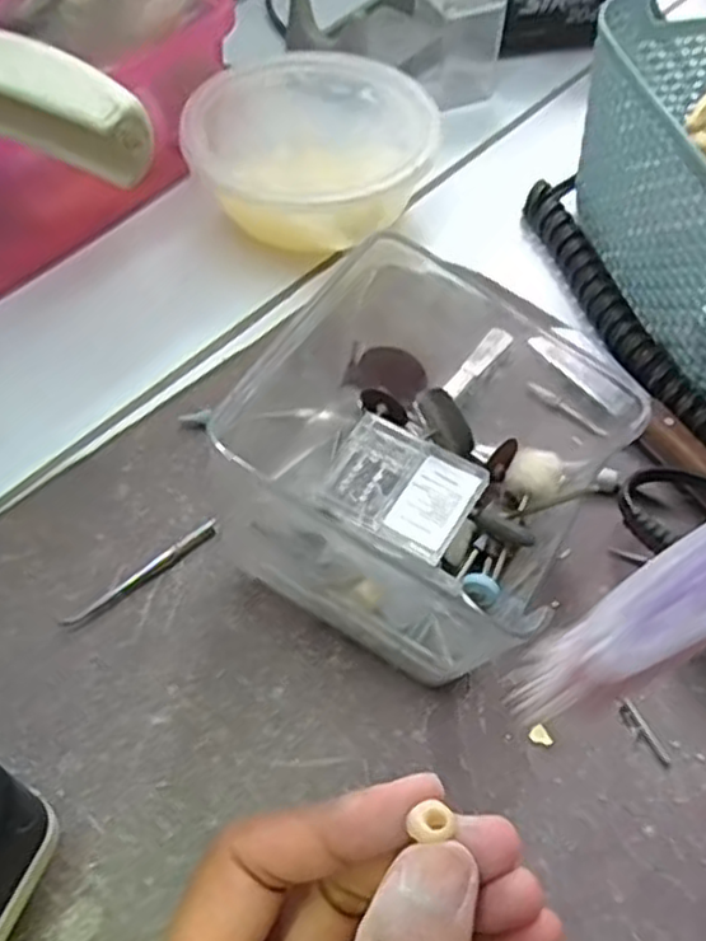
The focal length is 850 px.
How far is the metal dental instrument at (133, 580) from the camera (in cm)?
27.2
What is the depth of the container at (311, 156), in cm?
36.1
